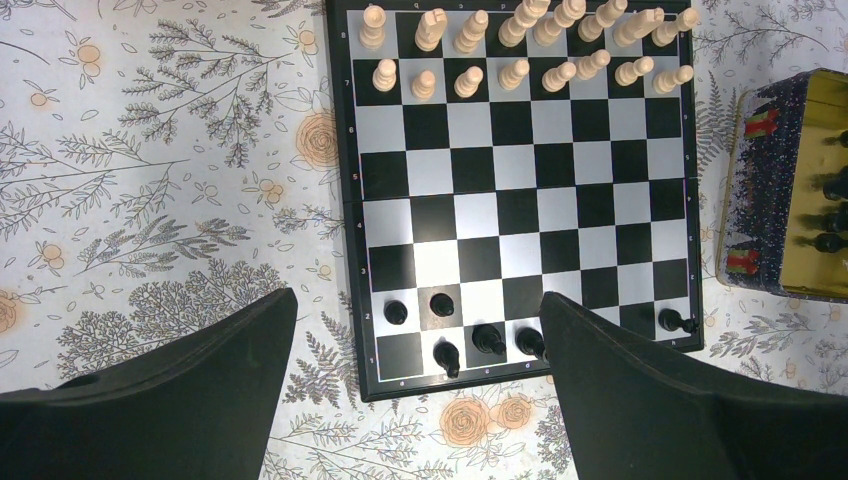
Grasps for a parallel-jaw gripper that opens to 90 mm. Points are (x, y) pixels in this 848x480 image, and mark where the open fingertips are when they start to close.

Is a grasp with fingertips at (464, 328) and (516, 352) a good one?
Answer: Yes

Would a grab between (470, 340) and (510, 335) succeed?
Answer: Yes

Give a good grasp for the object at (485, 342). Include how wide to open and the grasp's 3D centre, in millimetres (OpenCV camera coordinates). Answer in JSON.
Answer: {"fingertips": [[471, 332], [509, 350]], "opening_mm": 32, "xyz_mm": [46, 69, 307]}

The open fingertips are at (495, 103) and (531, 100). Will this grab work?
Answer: No

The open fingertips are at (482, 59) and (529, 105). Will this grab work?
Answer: Yes

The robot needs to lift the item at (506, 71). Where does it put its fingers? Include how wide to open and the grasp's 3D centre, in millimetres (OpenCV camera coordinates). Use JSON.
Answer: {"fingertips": [[488, 77], [531, 75]], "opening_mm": 32, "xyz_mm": [59, -118, 302]}

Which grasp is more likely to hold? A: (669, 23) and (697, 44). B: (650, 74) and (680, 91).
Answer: B

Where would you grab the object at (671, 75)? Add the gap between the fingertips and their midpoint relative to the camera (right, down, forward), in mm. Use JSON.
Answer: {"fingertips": [[654, 67], [677, 94]], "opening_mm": 28, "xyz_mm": [183, -125, 325]}

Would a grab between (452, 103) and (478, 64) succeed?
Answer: Yes

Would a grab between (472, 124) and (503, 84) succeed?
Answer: No

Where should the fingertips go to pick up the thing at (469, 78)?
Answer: [[446, 67], [485, 104]]

